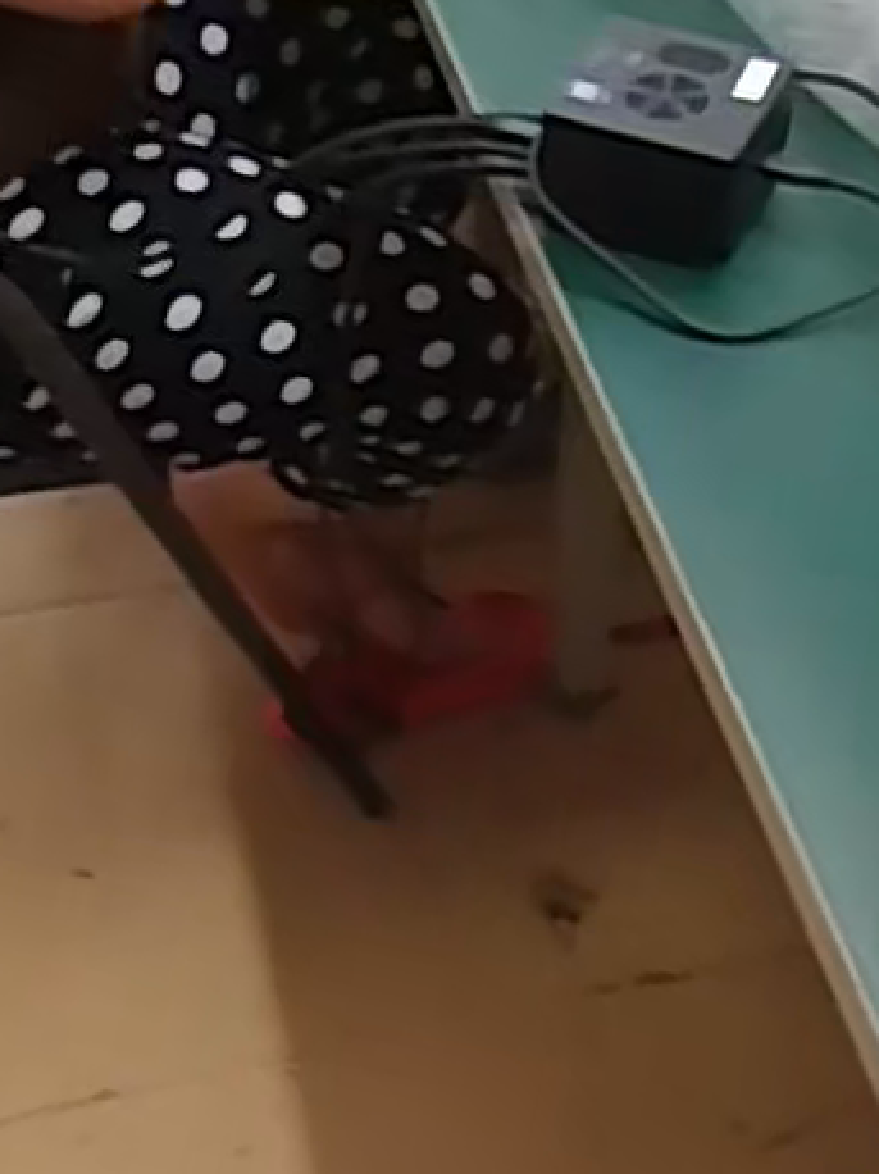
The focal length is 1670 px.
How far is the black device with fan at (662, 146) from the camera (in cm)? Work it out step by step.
Edges: (537, 126), (770, 184)
Physical span ~ 9.2 cm
Span in pixels = sqrt((770 - 537)**2 + (184 - 126)**2) = 240 px
Depth = focal length * physical span / span in pixels = 1670 * 9.2 / 240 = 64.0 cm
